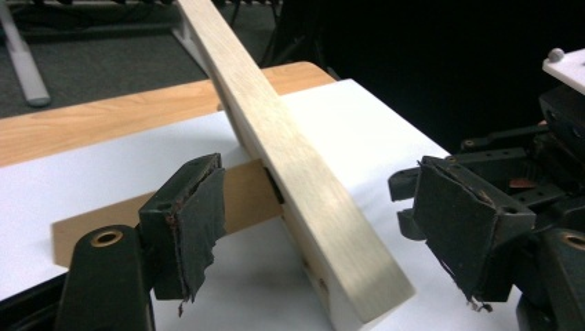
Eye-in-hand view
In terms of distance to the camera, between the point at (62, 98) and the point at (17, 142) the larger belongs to the point at (62, 98).
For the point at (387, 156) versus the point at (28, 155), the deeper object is the point at (387, 156).
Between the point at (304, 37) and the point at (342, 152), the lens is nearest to the point at (342, 152).
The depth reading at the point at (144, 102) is 42 centimeters.
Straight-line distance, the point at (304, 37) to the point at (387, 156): 119 centimeters.
